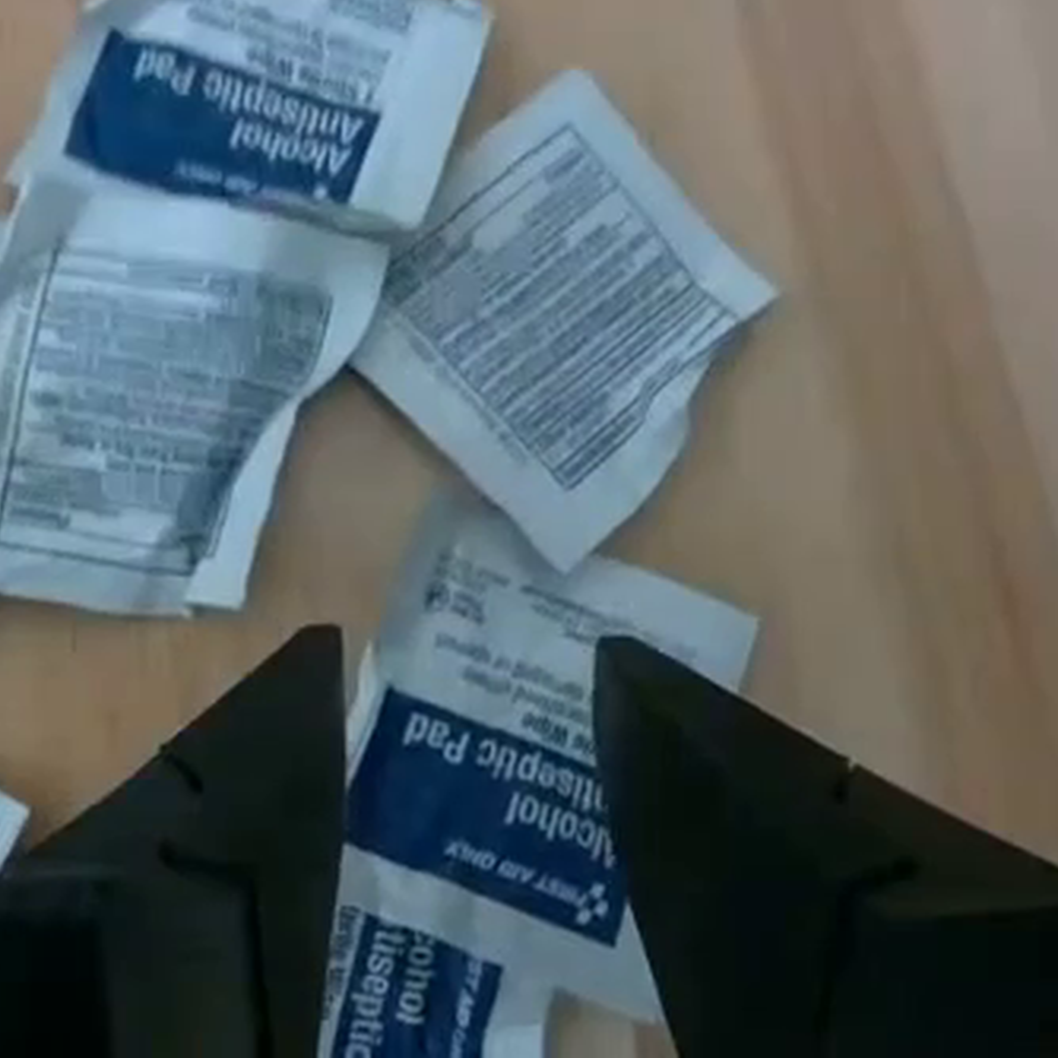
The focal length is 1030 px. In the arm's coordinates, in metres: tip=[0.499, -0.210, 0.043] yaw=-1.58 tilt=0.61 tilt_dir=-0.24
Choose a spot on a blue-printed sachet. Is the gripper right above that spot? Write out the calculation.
Blue-printed sachet: pixel (457, 790)
Where the gripper would land: (457, 685)
Error right in the picture ≈ 0.000 m
Error up in the picture ≈ -0.012 m
Picture right, in the arm's axes = (cos(yaw), sin(yaw)) = (cos(-1.58), sin(-1.58)) = (-0.009, -1.000)
Picture up, in the arm's axes = (-sin(yaw), cos(yaw)) = (1.000, -0.009)
Move = error right × picture right + error up × picture up = 0.000 × (-0.009, -1.000) + (-0.012) × (1.000, -0.009) = (-0.012, 0.000) m
New position = tip + move = (0.499, -0.210) + (-0.012, 0.000) = (0.487, -0.210) m
Distance to move = √((-0.012)² + 0.000²) = 0.012 m
Lined up (within 0.02 m)? 0.012 < 0.02, so yes
